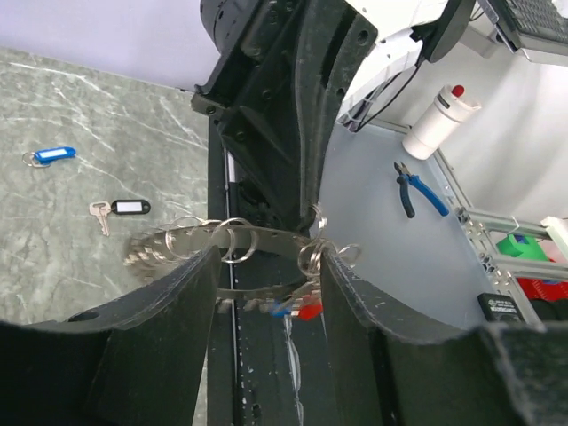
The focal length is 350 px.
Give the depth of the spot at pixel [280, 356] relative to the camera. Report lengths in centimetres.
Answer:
The camera is 41.2 centimetres from the spot at pixel [280, 356].
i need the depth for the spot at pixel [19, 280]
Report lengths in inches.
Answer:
Looks like 14.1 inches.
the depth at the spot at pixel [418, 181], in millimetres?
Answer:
739 millimetres from the camera.
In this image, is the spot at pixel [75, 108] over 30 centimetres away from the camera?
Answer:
Yes
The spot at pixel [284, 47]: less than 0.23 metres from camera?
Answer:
Yes
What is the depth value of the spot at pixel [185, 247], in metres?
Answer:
Roughly 0.197 metres.
